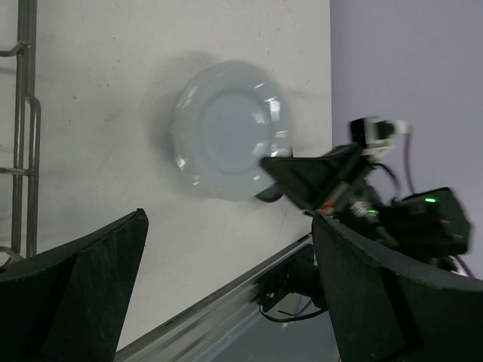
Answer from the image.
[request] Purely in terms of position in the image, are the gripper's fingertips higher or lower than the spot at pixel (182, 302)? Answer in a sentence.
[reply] The gripper's fingertips are higher in the image.
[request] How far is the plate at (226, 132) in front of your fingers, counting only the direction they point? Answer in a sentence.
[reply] Moving straight along its axis, the tool tip reaches the level of the plate at (226, 132) after 18.0 cm.
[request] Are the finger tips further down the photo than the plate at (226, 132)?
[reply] Yes.
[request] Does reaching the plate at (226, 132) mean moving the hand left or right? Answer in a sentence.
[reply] To center on the plate at (226, 132), the arm must translate left.
